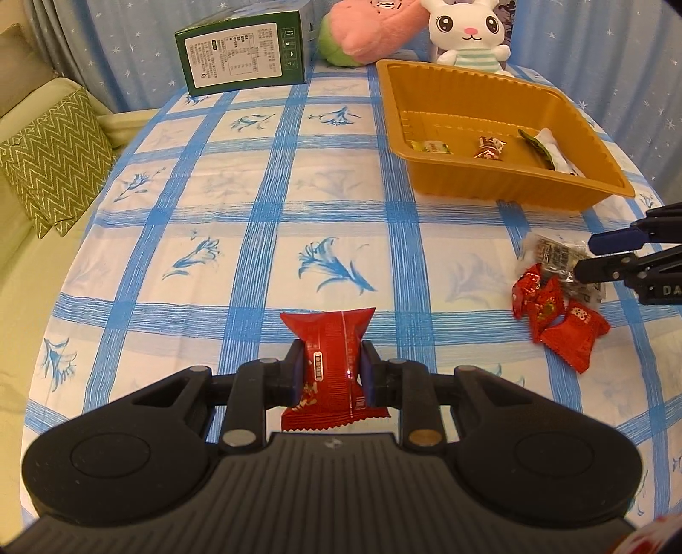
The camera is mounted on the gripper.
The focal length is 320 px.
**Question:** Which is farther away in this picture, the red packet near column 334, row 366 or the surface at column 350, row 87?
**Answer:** The surface at column 350, row 87 is farther.

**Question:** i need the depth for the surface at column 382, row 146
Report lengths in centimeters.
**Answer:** Estimated at 33.5 centimeters.

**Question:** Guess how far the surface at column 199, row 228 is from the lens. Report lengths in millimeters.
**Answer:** Close to 275 millimeters.

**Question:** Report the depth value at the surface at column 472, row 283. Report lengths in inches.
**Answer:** Somewhere near 9.2 inches.

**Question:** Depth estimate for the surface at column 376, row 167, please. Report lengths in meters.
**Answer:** Roughly 0.314 meters.

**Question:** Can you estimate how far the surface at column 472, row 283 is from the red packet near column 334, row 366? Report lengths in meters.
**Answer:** roughly 0.150 meters

